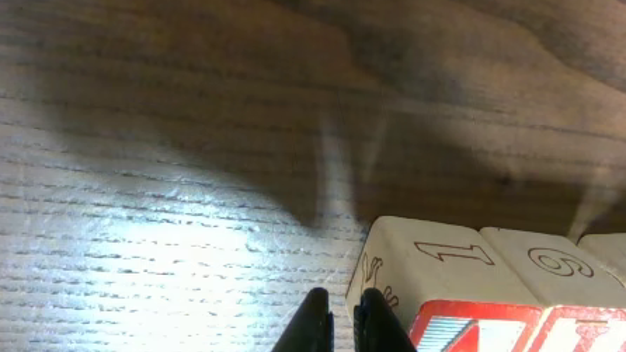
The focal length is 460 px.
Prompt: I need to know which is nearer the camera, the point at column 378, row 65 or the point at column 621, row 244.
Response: the point at column 378, row 65

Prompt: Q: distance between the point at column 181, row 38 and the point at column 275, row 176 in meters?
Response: 0.03m

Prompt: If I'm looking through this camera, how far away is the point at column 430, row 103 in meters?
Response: 0.10m

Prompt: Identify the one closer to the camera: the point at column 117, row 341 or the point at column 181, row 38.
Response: the point at column 181, row 38

